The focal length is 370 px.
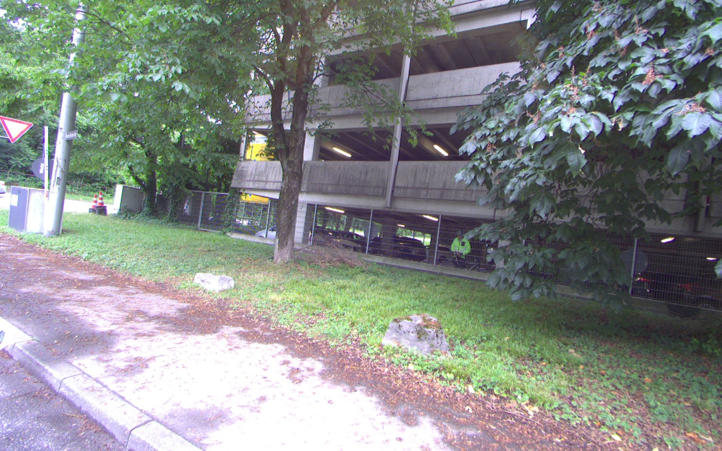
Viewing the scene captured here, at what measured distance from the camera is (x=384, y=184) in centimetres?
1269

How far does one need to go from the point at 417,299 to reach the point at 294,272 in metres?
2.94

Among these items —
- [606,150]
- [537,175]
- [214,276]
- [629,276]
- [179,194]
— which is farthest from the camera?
[179,194]

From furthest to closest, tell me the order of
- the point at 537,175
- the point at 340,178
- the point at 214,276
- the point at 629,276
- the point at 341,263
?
the point at 340,178 → the point at 341,263 → the point at 214,276 → the point at 629,276 → the point at 537,175

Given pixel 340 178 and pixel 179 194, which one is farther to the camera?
pixel 179 194

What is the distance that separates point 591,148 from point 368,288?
4.80 m

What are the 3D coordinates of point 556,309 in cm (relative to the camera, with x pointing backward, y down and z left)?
(-716, 138, -374)

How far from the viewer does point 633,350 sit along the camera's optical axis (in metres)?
4.93

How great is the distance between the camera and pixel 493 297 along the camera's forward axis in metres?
7.72

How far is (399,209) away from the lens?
12.5 m

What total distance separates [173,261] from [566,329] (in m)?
7.90

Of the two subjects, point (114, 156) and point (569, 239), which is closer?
point (569, 239)

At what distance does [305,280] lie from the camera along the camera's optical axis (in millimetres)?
7489

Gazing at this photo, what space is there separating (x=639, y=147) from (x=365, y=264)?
7940 millimetres

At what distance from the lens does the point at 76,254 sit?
8.24 meters

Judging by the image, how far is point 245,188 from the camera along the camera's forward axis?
16.5 m

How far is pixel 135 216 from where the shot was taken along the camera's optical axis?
63.0 ft

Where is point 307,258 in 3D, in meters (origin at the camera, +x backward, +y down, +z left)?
(-10.67, 0.61, 1.60)

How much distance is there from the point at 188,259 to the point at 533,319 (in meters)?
7.51

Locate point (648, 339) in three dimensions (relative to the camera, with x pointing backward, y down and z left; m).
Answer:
(-5.53, 1.49, -4.26)

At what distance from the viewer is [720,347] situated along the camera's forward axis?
16.2ft

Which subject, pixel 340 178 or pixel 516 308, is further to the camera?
pixel 340 178

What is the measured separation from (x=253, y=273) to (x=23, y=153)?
36.9m
